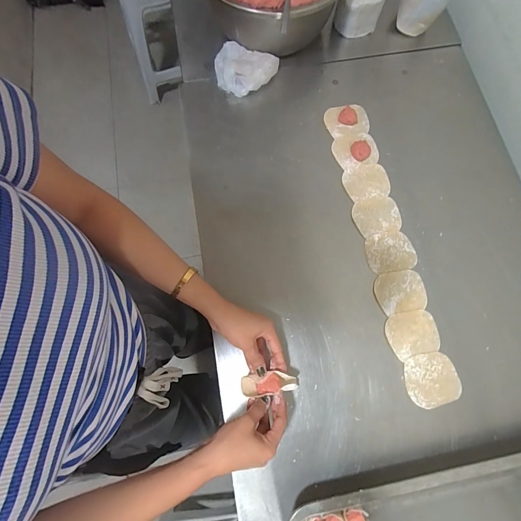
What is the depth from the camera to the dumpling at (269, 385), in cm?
43.5
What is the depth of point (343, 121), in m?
0.579
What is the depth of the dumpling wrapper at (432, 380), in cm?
47.0
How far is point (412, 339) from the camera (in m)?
0.485
